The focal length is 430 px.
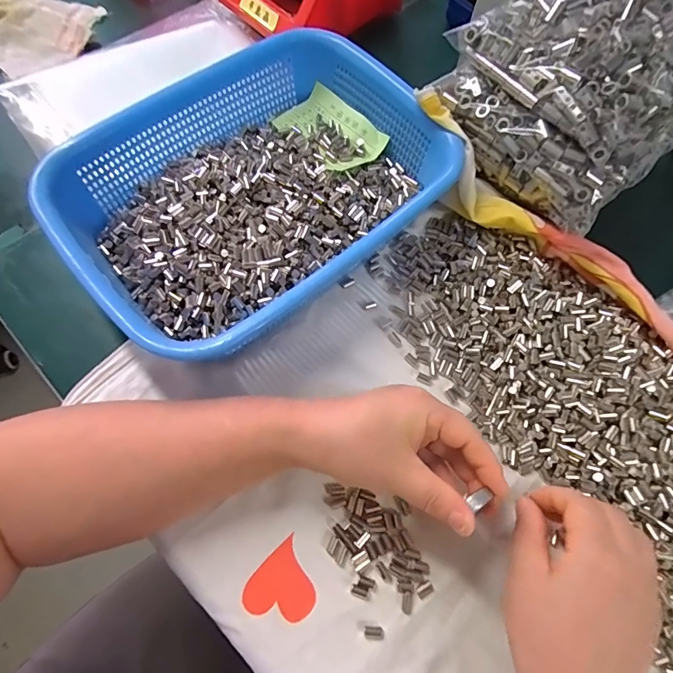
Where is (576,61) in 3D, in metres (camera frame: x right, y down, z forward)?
(0.159, -0.182, 0.284)

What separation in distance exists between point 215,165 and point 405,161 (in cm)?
16.6

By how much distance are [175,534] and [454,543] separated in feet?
0.60

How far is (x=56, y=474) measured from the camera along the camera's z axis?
23.8cm

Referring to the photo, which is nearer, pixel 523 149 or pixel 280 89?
pixel 523 149

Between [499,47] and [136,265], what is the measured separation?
305mm

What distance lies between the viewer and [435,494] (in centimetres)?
23.8

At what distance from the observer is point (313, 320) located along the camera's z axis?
34.4 centimetres

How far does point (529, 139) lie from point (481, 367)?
0.551 ft

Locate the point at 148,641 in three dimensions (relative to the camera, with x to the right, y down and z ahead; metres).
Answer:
(-0.162, 0.262, 0.368)

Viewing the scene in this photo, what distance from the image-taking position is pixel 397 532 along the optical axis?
28.7 centimetres

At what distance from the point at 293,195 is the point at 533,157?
0.591ft

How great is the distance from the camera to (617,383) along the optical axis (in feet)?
1.02

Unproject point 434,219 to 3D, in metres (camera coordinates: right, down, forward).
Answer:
(0.089, -0.106, 0.388)

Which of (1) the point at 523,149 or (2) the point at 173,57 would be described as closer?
(1) the point at 523,149

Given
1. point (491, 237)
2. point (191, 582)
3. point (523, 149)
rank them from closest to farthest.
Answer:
1. point (191, 582)
2. point (523, 149)
3. point (491, 237)

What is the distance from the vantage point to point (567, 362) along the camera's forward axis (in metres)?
0.32

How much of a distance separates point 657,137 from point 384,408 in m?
0.28

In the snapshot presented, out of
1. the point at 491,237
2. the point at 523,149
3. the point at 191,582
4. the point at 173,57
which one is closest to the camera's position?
the point at 191,582

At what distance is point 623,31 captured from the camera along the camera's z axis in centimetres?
28.7

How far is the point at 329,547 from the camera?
0.929 ft

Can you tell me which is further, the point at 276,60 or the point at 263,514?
the point at 276,60

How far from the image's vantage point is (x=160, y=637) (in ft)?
1.22
